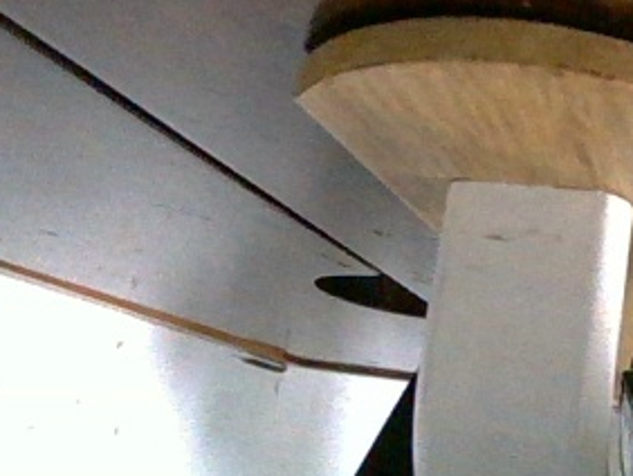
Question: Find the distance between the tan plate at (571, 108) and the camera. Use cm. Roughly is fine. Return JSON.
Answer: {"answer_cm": 6}

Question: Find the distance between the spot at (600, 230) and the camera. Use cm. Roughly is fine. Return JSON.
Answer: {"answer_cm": 7}

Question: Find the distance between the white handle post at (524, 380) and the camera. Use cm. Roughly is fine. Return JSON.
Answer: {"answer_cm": 7}

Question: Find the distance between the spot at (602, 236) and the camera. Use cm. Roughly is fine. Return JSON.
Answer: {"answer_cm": 7}

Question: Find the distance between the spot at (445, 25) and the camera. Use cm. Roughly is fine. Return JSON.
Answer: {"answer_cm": 6}

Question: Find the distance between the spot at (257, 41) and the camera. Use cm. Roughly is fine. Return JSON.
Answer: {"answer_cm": 7}

